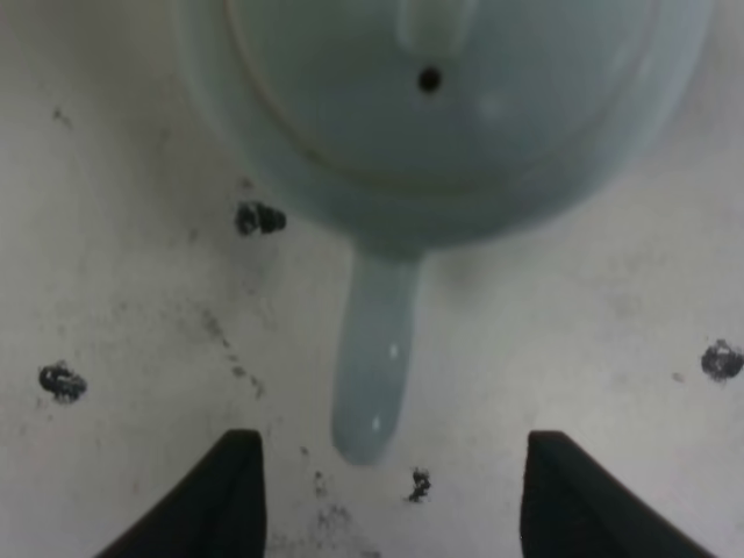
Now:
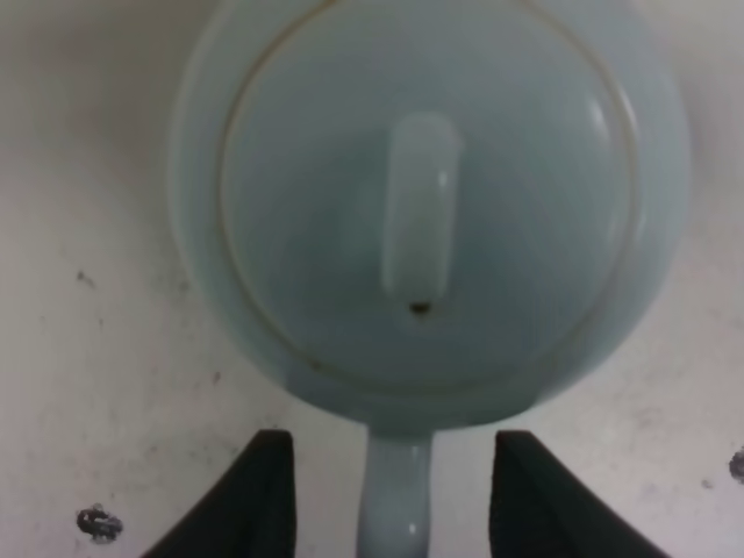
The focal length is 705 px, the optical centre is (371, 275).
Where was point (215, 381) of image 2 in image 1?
[193, 241]
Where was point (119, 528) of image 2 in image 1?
[82, 387]
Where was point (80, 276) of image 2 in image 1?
[57, 114]
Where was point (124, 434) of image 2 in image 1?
[94, 289]
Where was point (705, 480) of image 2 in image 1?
[675, 373]
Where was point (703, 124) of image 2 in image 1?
[716, 4]
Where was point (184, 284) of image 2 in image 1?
[166, 133]
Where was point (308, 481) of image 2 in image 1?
[282, 351]
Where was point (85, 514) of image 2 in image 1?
[48, 371]
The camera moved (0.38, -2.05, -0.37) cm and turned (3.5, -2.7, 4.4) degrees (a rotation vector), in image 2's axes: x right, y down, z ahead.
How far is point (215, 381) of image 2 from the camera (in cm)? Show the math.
Match in image 1: (193, 241)
Lens distortion: small
Corrected for the turn = (193, 241) rotated by (-3.5, 2.7, -4.4) degrees = (228, 297)
Shift in y = 297 - 381 = -84 px
Pixels from centre = 297 - 275 = 22 px
Depth = (focal length * move down - pixels from centre * move ahead) / shift = (705 * (-2.05) - 22 * (-0.37)) / (-84) = (-1445.25 - (-8.14)) / (-84) = -1437.11 / (-84) = 17.1 cm
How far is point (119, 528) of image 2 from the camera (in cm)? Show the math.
Match in image 1: (82, 387)
Lens distortion: small
Corrected for the turn = (82, 387) rotated by (-3.5, 2.7, -4.4) degrees = (128, 450)
Shift in y = 450 - 528 = -78 px
Pixels from centre = 450 - 275 = 175 px
Depth = (focal length * move down - pixels from centre * move ahead) / shift = (705 * (-2.05) - 175 * (-0.37)) / (-78) = (-1445.25 - (-64.75)) / (-78) = -1380.5 / (-78) = 17.7 cm
